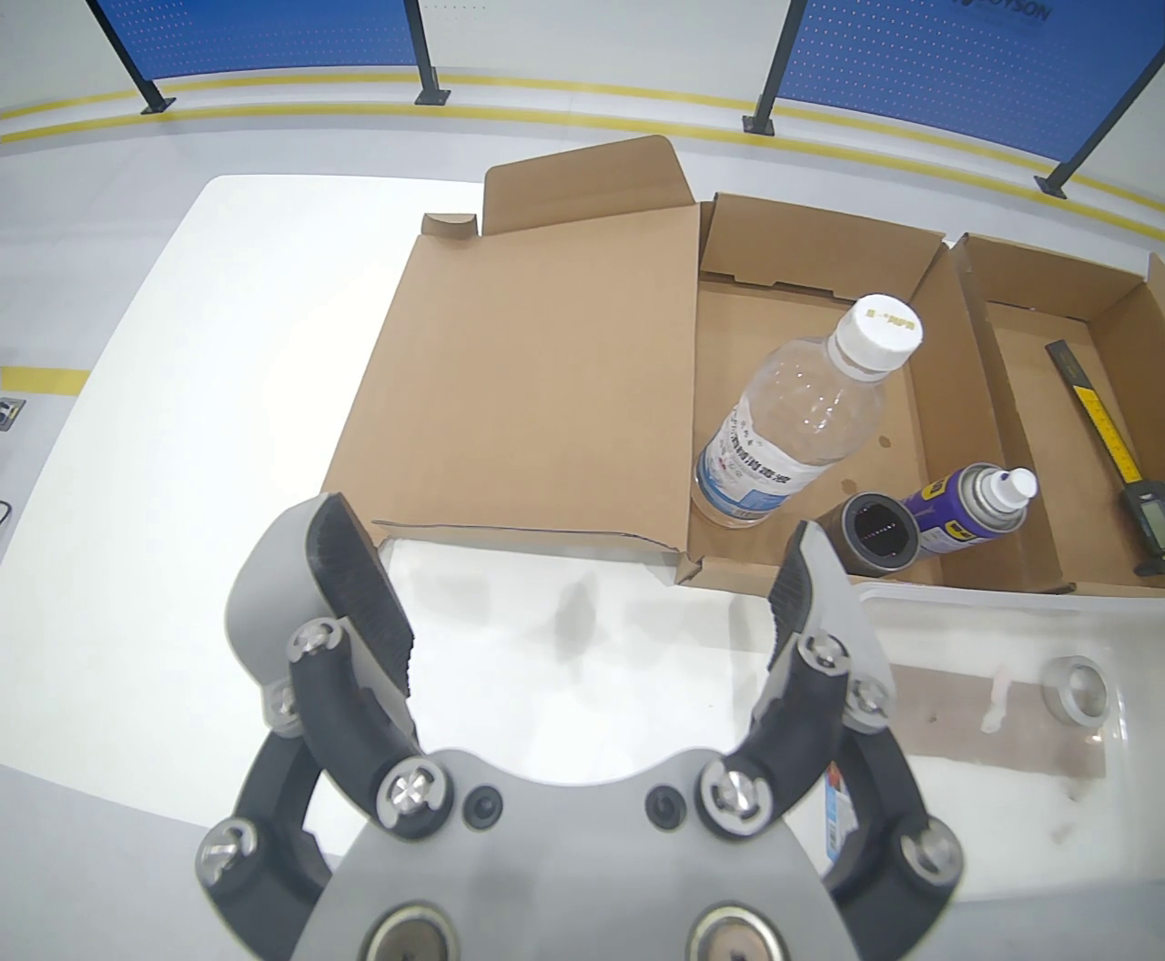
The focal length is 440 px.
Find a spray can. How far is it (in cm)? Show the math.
Location: (977, 505)
Edge pixels: (961, 469), (987, 540)
Span in the image = sqrt((987 - 961)^2 + (540 - 469)^2) = 76 px
Actual span: about 4.3 cm
Depth = focal length * actual span / span in the image = 440 * 4.3 / 76 = 24.9 cm
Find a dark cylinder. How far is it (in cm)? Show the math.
Location: (871, 531)
Edge pixels: (852, 496), (895, 571)
Span in the image = sqrt((895 - 852)^2 + (571 - 496)^2) = 86 px
Actual span: about 4.9 cm
Depth = focal length * actual span / span in the image = 440 * 4.9 / 86 = 25.1 cm
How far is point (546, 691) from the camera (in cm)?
28.7
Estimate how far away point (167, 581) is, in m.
0.307
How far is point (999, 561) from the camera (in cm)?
28.0
